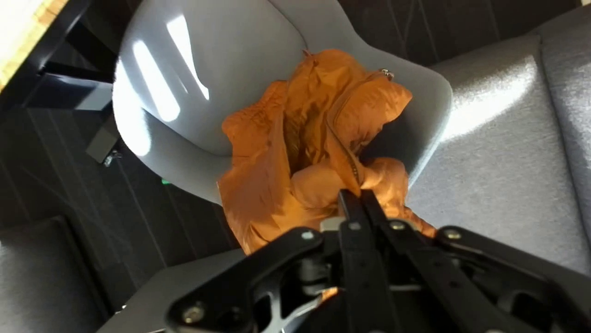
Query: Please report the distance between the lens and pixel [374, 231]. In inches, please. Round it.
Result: 5 in
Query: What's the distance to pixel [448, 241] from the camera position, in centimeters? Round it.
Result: 12 cm
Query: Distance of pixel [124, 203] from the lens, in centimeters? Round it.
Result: 145 cm
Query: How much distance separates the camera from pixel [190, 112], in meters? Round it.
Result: 0.98 m
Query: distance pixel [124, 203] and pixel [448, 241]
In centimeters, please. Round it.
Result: 156 cm
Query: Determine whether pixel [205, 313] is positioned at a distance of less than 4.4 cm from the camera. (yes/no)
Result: no
